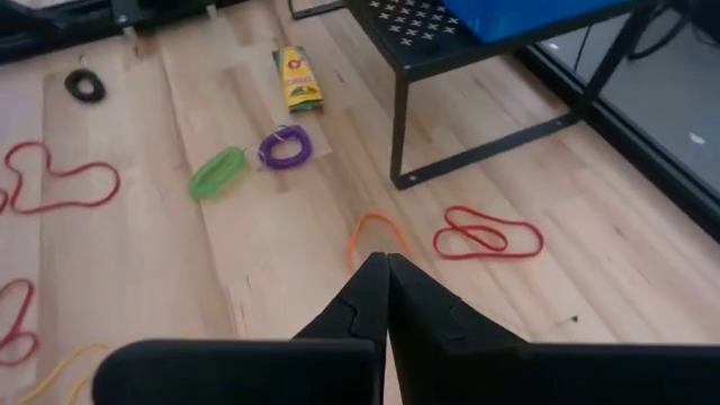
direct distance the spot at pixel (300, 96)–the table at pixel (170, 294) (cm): 22.7
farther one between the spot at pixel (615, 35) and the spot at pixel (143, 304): spot at pixel (615, 35)
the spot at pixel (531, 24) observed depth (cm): 22.3
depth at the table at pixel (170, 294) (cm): 29.0
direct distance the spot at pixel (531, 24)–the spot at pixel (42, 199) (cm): 43.7
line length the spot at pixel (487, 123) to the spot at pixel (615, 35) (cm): 13.6
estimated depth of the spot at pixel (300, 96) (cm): 38.3
